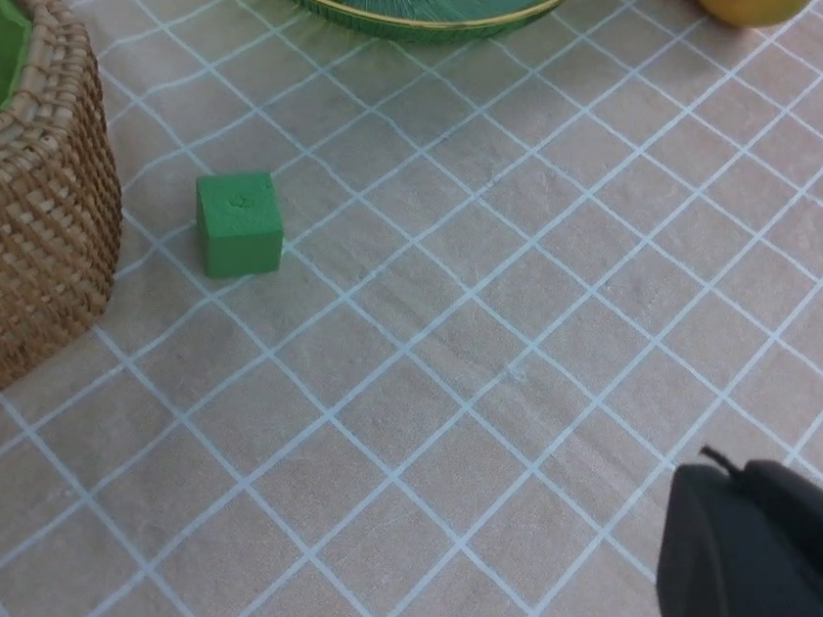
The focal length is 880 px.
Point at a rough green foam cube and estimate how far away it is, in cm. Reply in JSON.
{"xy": [237, 208], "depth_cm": 40.1}
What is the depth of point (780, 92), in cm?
53.5
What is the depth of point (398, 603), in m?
0.350
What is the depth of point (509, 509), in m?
0.376
